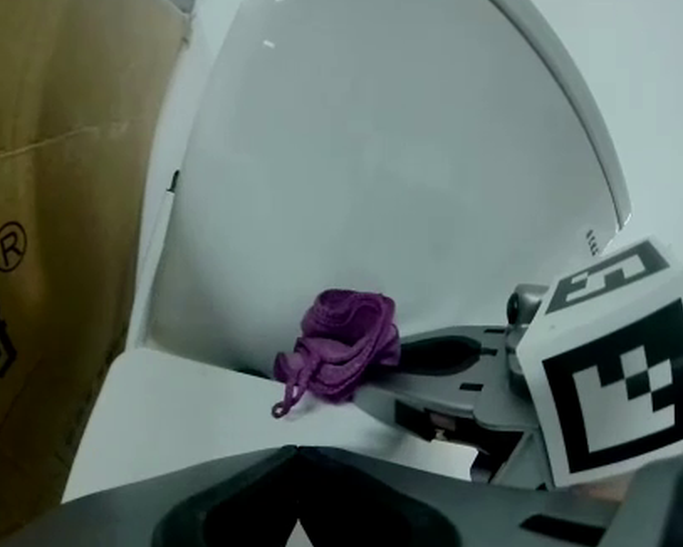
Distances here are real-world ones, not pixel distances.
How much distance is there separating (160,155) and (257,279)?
269 millimetres

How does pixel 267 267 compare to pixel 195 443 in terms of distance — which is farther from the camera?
pixel 267 267

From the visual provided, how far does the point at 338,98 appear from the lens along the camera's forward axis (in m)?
0.117

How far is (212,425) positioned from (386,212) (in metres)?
0.161

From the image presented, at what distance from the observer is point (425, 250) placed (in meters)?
0.171

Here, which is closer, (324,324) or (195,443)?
(195,443)

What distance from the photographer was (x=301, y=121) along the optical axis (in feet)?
0.391

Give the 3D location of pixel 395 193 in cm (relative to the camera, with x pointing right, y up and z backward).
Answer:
(3.1, 4.6, -14.7)

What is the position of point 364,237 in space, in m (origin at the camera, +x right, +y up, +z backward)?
(0.014, 0.022, -0.158)

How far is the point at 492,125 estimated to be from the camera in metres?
0.134

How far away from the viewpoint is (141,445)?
0.282ft

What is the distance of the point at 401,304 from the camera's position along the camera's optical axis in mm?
191

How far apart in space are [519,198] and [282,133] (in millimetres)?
155

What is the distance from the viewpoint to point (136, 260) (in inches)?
12.83

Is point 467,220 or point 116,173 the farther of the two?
point 116,173

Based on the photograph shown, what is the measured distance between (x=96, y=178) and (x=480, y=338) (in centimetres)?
34.2

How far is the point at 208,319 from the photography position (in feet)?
0.545
